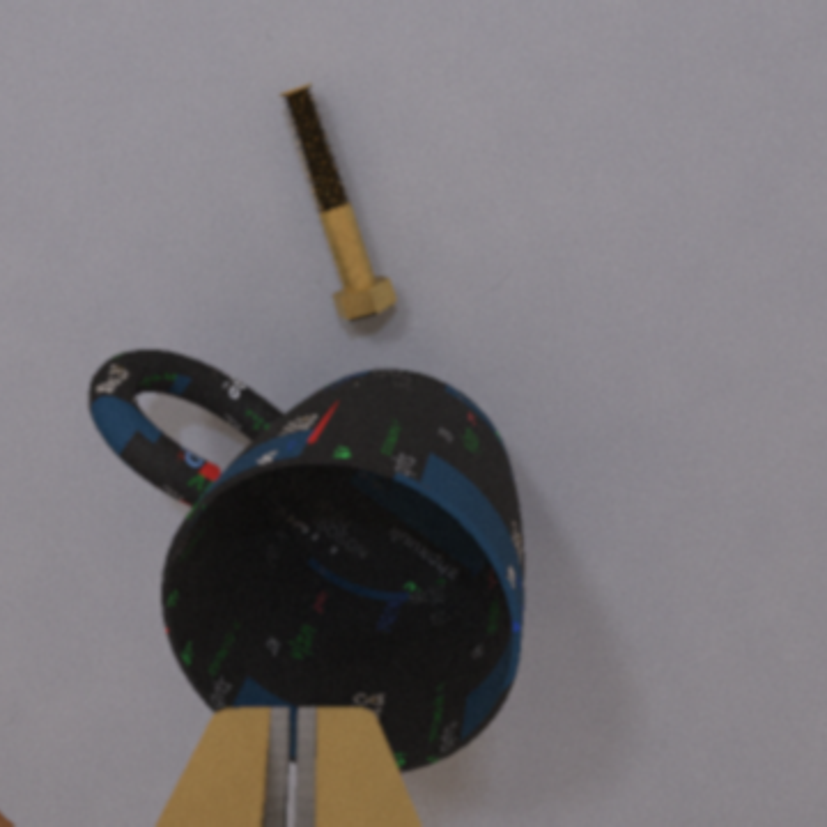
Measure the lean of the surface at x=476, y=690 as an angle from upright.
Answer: Approx. 2°
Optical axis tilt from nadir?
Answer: Approx. 23°
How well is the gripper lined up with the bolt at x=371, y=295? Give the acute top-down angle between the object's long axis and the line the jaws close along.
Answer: Approx. 71°
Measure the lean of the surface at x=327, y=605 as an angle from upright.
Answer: Approx. 8°
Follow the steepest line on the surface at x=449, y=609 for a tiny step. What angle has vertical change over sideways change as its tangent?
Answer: Approx. 82°
